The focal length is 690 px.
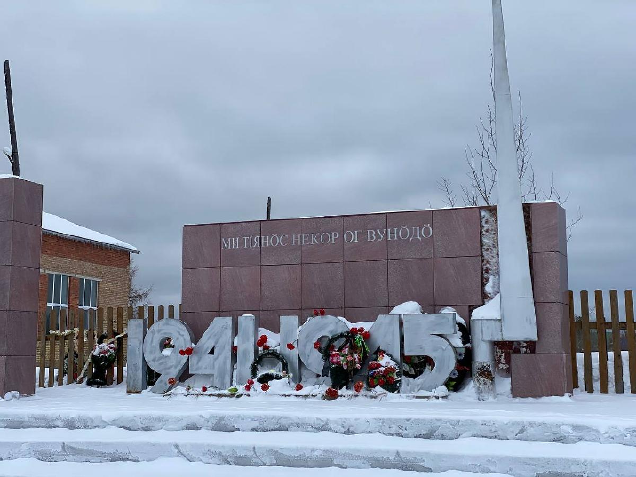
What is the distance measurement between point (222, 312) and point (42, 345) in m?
4.76

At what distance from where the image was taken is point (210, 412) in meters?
8.35

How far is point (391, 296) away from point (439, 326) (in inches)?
63.1

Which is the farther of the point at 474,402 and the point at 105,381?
the point at 105,381

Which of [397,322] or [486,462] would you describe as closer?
[486,462]

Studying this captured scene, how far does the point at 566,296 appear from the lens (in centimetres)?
1202

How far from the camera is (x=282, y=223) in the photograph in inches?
524

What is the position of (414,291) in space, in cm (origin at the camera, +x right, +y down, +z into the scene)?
(171, 94, 1228)

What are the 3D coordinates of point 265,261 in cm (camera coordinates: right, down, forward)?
(-102, 45, 1337)

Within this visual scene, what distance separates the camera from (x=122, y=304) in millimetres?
29219

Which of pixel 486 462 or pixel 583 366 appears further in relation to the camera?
pixel 583 366

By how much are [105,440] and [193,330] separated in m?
5.69

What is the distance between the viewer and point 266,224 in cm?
1347

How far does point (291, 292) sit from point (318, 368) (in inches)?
79.7

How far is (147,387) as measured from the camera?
12.9 m

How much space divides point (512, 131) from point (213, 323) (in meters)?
6.13

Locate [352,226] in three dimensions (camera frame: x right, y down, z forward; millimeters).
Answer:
(637, -222, 12875)

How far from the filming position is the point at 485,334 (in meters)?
11.1

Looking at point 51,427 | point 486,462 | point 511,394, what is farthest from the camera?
point 511,394

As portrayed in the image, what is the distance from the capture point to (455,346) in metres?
11.1

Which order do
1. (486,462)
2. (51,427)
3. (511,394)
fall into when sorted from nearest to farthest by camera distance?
(486,462) < (51,427) < (511,394)

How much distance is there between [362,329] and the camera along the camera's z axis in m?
11.3

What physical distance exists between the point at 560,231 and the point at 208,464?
723 cm
